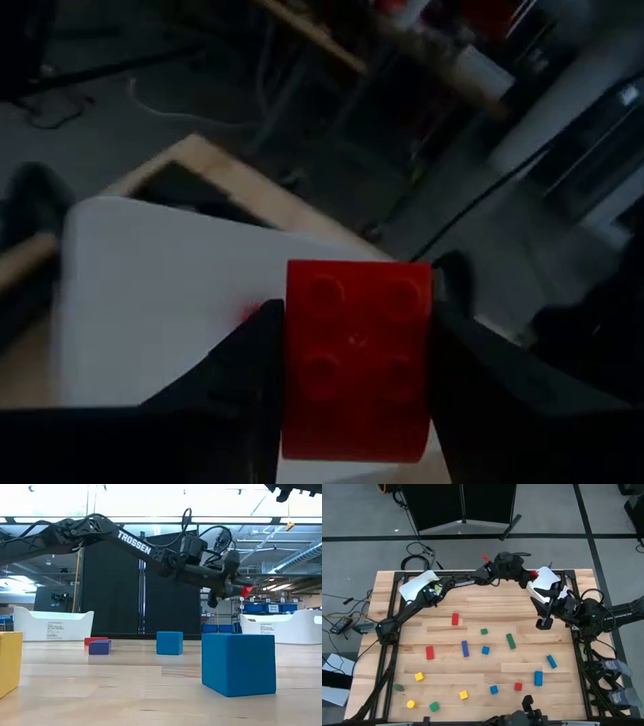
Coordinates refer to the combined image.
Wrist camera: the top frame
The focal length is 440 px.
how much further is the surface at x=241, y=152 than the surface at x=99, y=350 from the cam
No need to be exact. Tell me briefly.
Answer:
The surface at x=241, y=152 is 2.2 m farther back.
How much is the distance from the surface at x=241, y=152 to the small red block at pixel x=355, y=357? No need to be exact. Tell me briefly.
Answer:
About 2.4 m, straight-line.
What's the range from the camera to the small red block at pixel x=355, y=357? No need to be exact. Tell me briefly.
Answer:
Close to 0.1 m.
